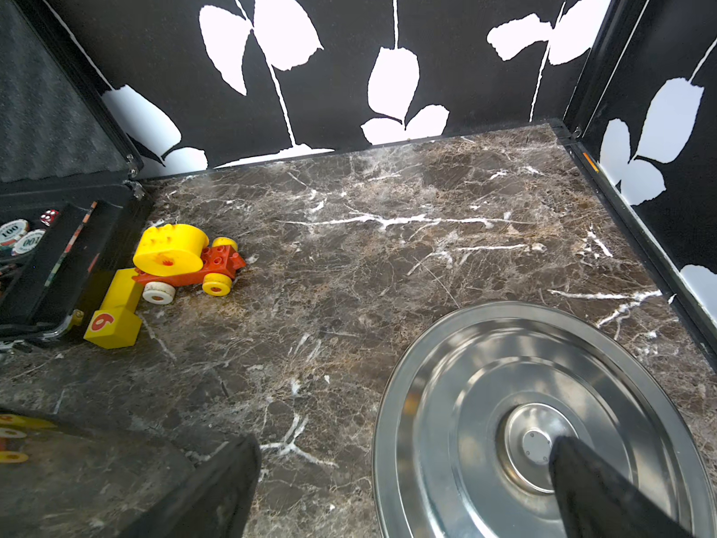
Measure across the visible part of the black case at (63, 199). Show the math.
True span ≈ 31.1 cm
Edge pixels: (63, 28), (63, 337)
Span in pixels = 337 − 28 = 309 px
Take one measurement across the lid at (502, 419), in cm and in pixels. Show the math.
True span ≈ 26.3 cm
Edge pixels: (377, 419), (681, 419)
Span in pixels = 681 − 377 = 304 px
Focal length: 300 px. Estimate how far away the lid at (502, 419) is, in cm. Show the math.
Depth = focal length × true span / span in pixels = 300 × 26.3 / 304 = 26.0 cm
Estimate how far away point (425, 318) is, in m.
0.32
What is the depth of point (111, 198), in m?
0.40
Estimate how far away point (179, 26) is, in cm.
35.1
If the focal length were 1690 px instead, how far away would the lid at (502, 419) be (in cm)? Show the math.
Depth = focal length × true span / span in pixels = 1690 × 26.3 / 304 = 146.2 cm
